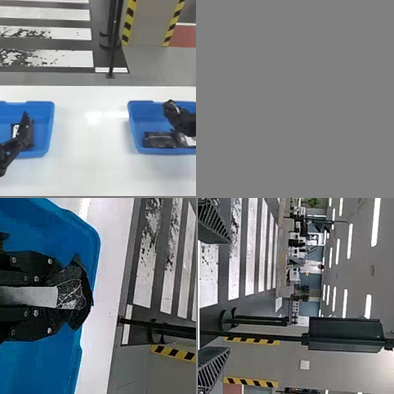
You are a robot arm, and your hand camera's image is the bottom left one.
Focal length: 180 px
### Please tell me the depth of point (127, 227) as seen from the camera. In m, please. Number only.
0.50

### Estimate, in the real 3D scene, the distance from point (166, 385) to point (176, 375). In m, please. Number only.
0.18

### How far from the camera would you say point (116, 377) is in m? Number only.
1.72

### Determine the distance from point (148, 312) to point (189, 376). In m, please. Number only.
0.85

